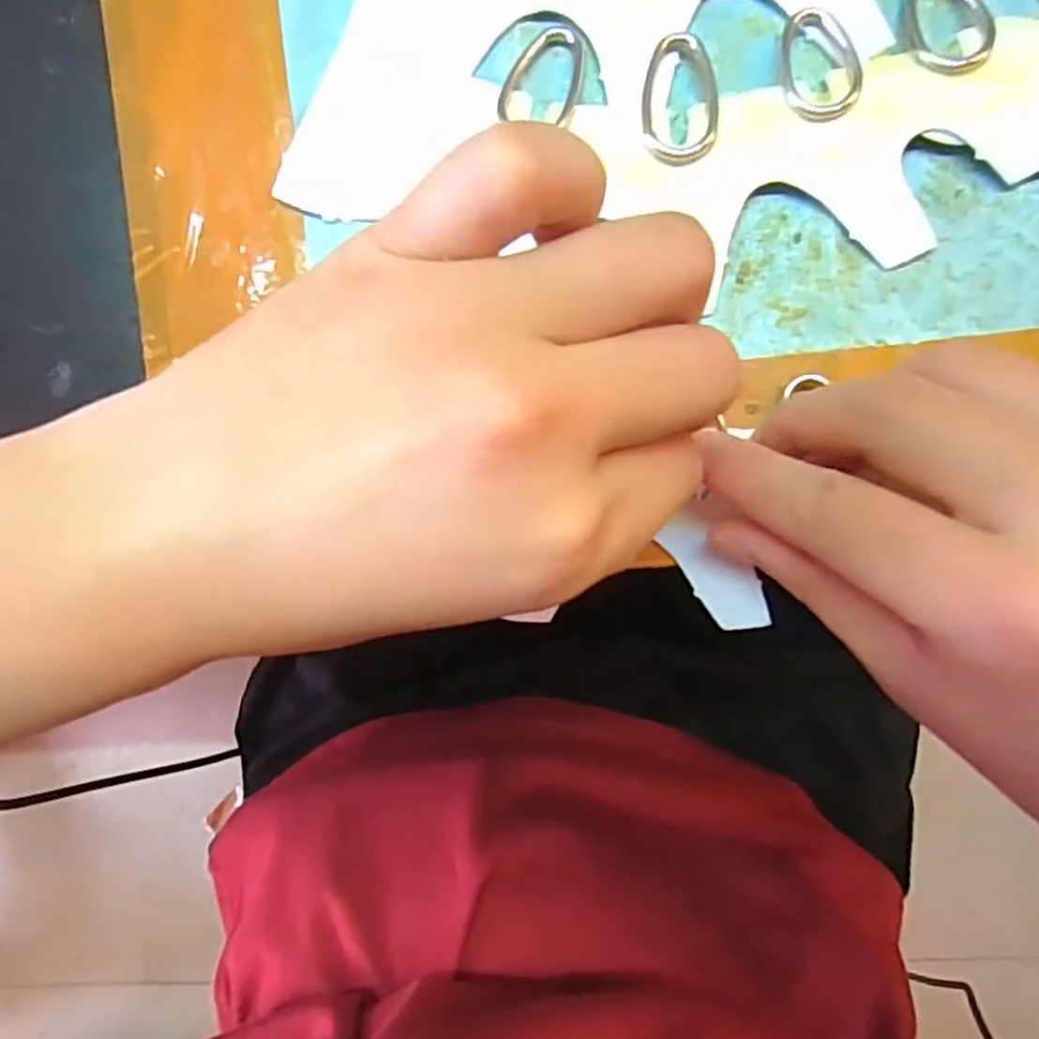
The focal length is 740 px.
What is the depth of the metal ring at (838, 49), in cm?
19.0
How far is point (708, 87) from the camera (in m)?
0.19
